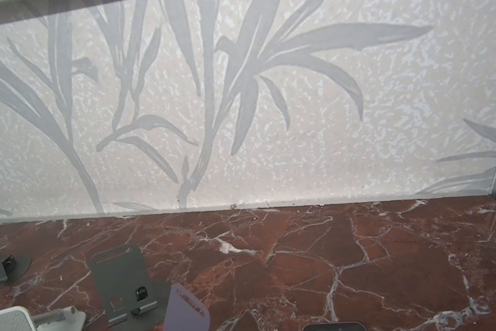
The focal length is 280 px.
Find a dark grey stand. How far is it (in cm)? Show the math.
Location: (135, 296)
Edges: (119, 247), (147, 330)
Apparent size = sqrt((147 - 119)^2 + (330 - 247)^2) = 88 px
True size: about 11.2 cm
Distance = focal length * true size / apparent size = 280 * 11.2 / 88 = 35.6 cm
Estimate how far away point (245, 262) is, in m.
0.439
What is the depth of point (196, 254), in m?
0.467
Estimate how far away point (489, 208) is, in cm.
44.8
